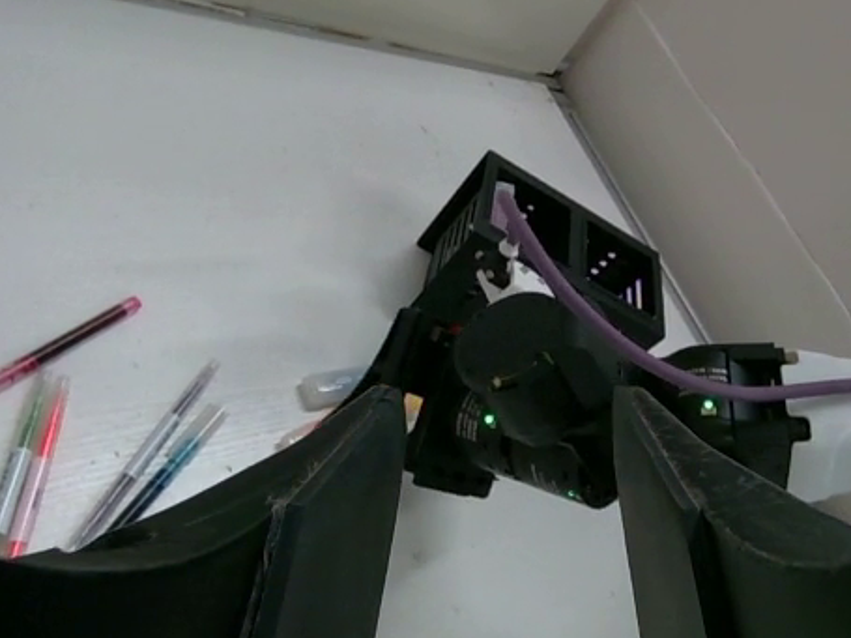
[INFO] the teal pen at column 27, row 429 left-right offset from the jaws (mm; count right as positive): -281
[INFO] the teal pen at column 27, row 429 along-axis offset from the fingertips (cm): 12.8
